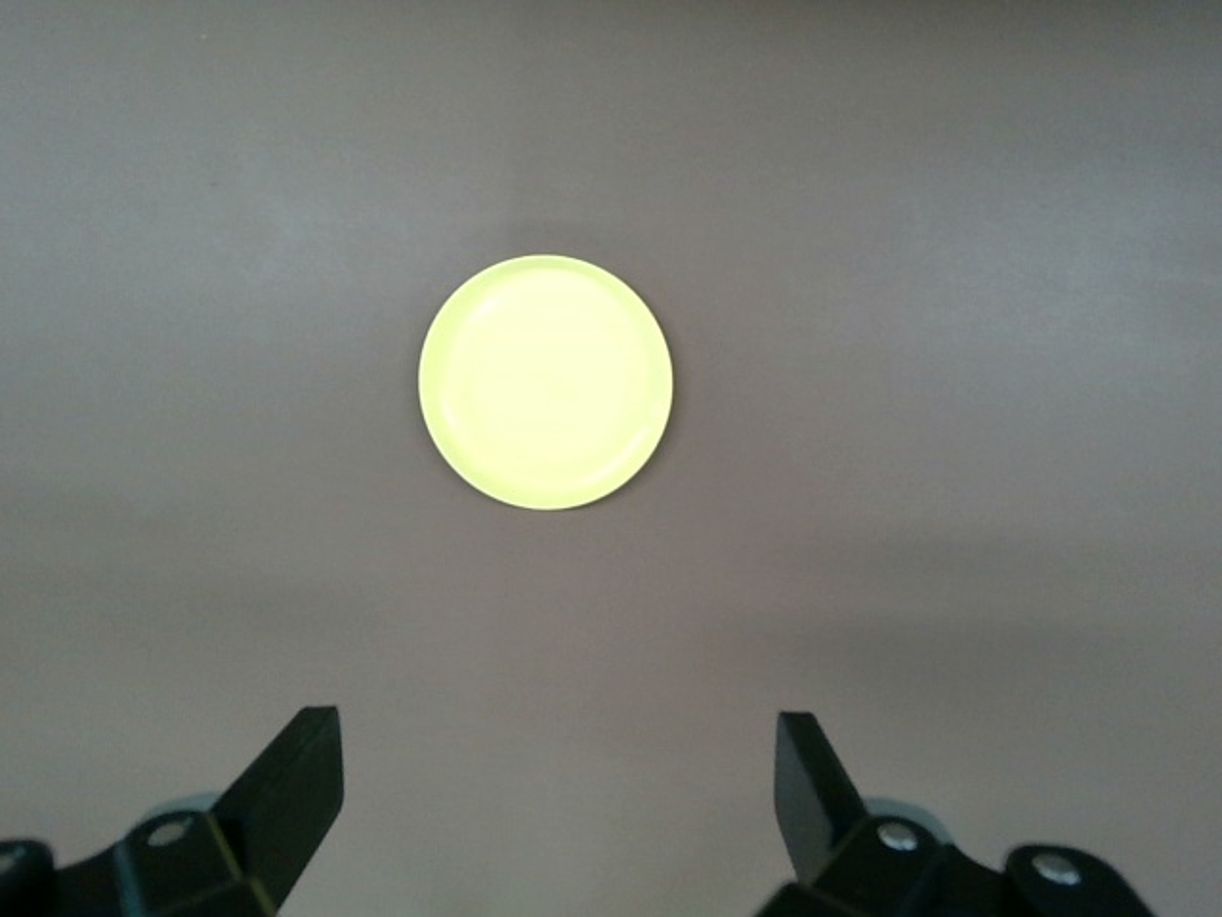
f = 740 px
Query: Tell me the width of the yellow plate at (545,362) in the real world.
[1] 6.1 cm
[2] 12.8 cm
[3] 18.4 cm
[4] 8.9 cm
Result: [3]
